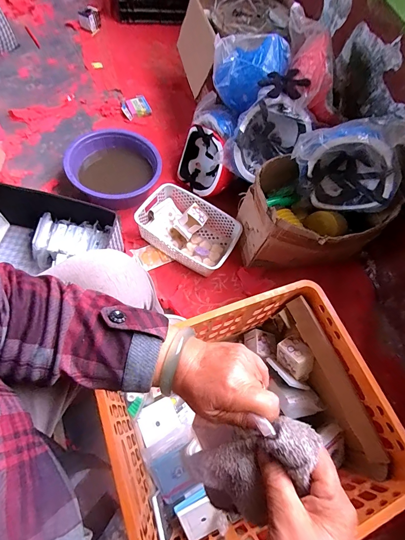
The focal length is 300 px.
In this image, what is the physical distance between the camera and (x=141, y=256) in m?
0.923

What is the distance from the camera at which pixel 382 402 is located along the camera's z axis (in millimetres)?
535

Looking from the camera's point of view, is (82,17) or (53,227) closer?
(53,227)

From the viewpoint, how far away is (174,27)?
1.443 metres

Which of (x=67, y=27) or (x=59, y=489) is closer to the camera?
(x=59, y=489)

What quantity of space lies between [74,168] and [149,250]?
369 millimetres

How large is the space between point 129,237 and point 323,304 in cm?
61.2

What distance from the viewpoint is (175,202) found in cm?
100.0

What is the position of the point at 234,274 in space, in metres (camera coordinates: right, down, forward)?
(0.101, 0.014, 0.932)

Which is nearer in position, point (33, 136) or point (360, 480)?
point (360, 480)

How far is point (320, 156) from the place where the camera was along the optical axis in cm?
72.1

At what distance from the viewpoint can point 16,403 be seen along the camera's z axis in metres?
0.262

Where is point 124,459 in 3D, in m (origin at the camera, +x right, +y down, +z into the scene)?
(-0.125, 0.304, 0.477)

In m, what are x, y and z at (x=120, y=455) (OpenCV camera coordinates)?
(-0.128, 0.289, 0.463)

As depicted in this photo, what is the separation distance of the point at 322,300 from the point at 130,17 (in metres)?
1.643

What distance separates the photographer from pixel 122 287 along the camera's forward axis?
37.7cm

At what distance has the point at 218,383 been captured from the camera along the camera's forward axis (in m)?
0.268

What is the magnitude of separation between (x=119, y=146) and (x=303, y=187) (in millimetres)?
644

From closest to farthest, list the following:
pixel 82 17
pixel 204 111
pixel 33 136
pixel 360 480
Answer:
pixel 360 480 < pixel 204 111 < pixel 33 136 < pixel 82 17

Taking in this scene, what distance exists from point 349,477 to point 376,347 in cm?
41.5

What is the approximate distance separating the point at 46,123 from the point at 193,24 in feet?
2.192

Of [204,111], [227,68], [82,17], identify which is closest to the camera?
[227,68]

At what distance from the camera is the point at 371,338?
904mm
